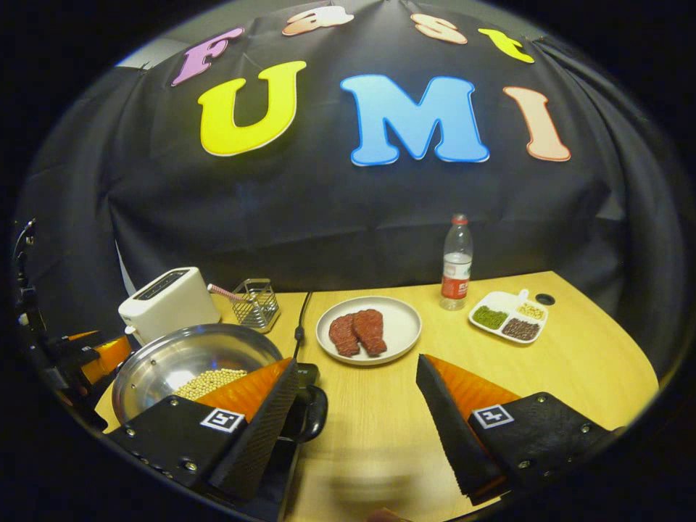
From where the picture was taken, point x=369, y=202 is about 53.7 centimetres away.
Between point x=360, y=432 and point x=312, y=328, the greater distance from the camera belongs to point x=312, y=328.
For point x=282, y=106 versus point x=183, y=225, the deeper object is point x=183, y=225.
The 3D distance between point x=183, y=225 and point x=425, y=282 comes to 73.1 centimetres.
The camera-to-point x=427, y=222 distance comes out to 54.0 centimetres.
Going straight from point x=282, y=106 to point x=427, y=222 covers 49.6 centimetres.
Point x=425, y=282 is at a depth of 60.0 centimetres.
